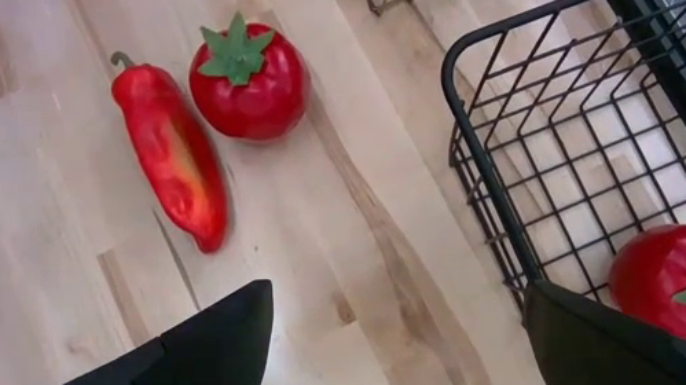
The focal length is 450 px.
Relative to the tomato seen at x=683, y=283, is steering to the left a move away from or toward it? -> away from
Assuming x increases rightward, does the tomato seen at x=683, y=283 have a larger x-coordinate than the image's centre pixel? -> yes
